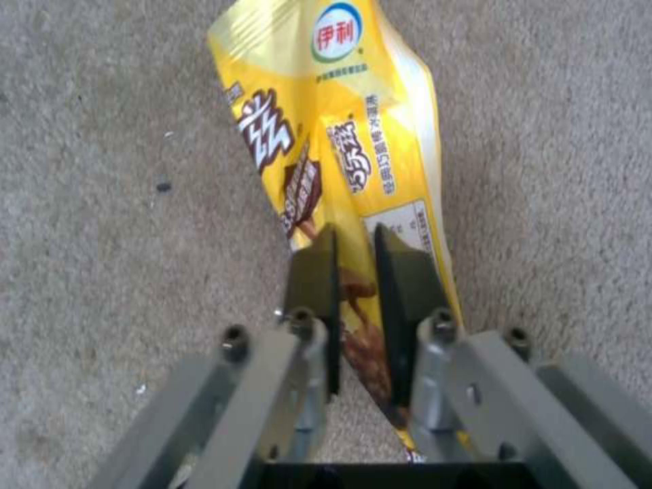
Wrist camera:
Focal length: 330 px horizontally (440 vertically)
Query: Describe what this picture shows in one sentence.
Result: A two-jawed gripper is positioned over a yellow snack wrapper with Chinese writing, lying on a rough grey-brown surface.
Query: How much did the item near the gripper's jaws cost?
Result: Can't tell from the photo.
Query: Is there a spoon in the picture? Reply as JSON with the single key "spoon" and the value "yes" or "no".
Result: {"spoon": "no"}
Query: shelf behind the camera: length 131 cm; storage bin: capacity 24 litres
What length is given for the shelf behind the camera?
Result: 131 cm
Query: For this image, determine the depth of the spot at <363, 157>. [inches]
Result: 5.1
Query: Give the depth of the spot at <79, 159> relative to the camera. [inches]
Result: 6.0
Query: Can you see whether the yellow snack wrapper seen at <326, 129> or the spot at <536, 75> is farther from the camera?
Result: spot at <536, 75>
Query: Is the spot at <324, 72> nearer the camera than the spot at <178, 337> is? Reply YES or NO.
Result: YES
